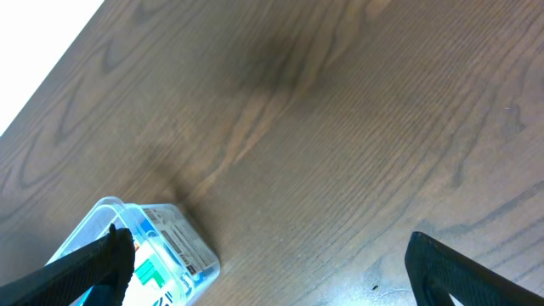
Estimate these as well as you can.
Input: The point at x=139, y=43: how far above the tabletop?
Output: It's 0.0 cm up.
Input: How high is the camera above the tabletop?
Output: The camera is at 30.3 cm.
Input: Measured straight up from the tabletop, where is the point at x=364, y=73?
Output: It's 0.0 cm up.
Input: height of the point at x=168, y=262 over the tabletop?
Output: Its height is 6.7 cm.
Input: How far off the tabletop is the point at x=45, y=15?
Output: It's 6.0 cm up.
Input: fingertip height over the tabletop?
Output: The drop is 21.0 cm.
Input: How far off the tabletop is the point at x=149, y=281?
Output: It's 6.5 cm up.
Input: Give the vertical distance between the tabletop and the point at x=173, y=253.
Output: Its height is 6.3 cm.
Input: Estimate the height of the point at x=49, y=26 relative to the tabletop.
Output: It's 4.9 cm up.
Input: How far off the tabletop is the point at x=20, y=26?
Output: It's 7.6 cm up.
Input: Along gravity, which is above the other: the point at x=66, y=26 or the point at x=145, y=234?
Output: It's the point at x=145, y=234.
